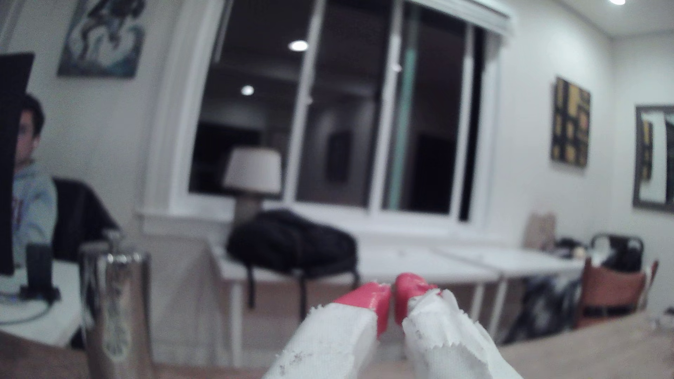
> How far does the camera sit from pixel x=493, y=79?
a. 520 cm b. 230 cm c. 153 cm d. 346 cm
b.
